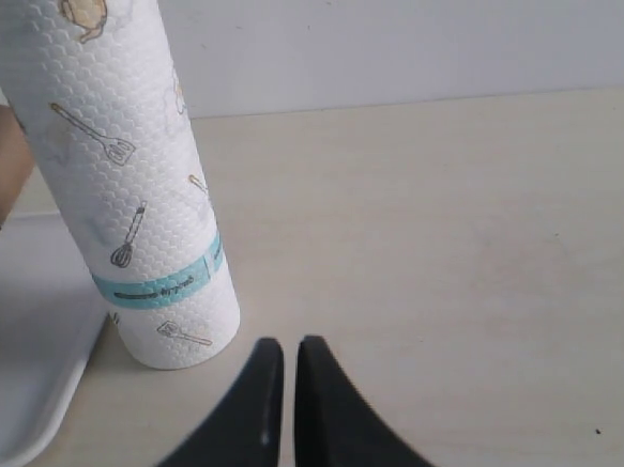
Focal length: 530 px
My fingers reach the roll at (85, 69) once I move 0.087 meters to the left, 0.059 meters up and 0.136 meters forward.
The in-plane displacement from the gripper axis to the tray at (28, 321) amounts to 0.193 meters to the left and 0.126 meters down.
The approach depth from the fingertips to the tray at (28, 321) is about 0.248 meters.
